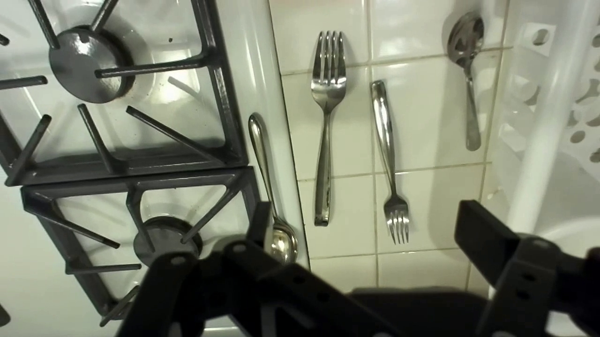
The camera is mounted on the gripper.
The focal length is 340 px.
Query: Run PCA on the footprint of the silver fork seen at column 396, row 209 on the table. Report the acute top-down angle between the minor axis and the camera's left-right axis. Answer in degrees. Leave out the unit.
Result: 21
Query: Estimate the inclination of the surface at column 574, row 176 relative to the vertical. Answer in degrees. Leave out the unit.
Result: 0
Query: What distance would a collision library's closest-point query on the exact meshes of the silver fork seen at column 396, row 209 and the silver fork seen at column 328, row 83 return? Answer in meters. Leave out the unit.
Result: 0.024
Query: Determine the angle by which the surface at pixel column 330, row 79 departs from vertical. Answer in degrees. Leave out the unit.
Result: 85
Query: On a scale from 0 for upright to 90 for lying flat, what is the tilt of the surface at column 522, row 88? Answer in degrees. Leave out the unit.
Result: 60
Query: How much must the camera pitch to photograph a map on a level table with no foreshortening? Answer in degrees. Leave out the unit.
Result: 30
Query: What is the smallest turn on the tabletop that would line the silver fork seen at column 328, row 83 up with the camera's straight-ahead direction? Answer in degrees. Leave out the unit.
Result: 5
